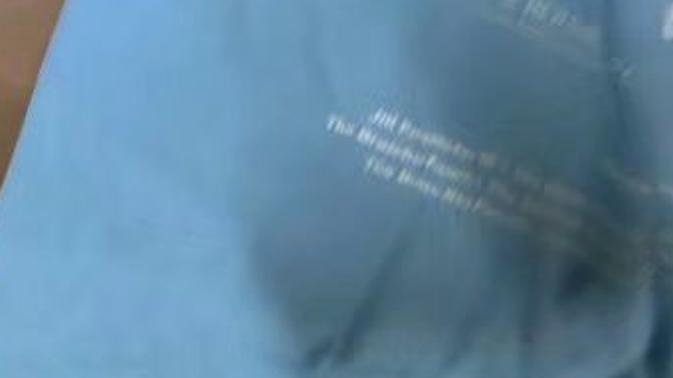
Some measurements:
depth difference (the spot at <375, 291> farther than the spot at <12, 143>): 47 millimetres
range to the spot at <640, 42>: 247 millimetres
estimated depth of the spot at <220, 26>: 215 millimetres
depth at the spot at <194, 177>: 230 millimetres
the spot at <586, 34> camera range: 242 millimetres
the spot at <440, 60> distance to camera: 234 millimetres
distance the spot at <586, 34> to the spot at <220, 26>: 128 millimetres
